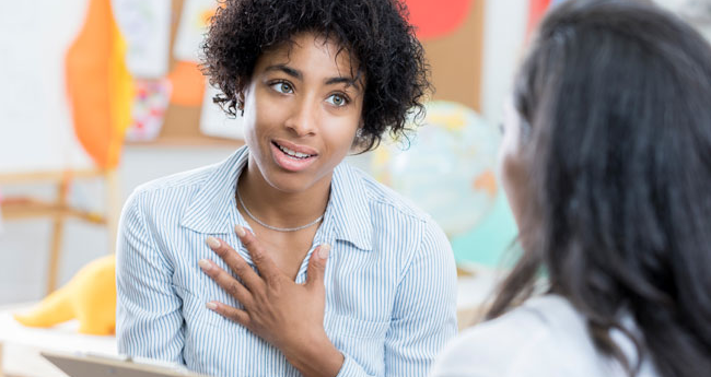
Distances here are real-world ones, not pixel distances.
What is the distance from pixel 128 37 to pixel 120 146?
1.54ft

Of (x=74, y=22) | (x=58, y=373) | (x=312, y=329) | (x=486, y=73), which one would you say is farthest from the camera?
(x=486, y=73)

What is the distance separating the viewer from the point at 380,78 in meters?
1.20

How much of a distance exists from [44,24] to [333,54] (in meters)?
2.00

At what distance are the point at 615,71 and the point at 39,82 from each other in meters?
2.55

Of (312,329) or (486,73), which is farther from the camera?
(486,73)

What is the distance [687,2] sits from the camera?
317 cm

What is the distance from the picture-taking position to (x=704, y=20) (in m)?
3.18

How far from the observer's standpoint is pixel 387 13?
3.96 ft

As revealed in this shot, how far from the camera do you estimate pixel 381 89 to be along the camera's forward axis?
4.04 feet

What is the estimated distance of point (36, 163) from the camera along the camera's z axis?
2.88 meters

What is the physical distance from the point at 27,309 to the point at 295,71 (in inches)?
38.4

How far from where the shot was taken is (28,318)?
1.70 m

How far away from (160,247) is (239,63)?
10.8 inches

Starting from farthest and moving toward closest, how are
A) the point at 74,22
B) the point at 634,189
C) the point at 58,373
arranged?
the point at 74,22
the point at 58,373
the point at 634,189

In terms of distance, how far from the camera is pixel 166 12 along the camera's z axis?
3277mm

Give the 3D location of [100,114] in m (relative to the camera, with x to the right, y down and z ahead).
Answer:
(-0.84, -0.24, 2.88)

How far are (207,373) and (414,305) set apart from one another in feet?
0.98

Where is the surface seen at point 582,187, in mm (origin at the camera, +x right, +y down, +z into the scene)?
(167, -1, 653)

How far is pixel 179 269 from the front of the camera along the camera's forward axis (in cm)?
119

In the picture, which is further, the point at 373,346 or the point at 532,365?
the point at 373,346

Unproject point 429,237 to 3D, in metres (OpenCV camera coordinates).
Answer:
(0.10, 0.07, 1.24)
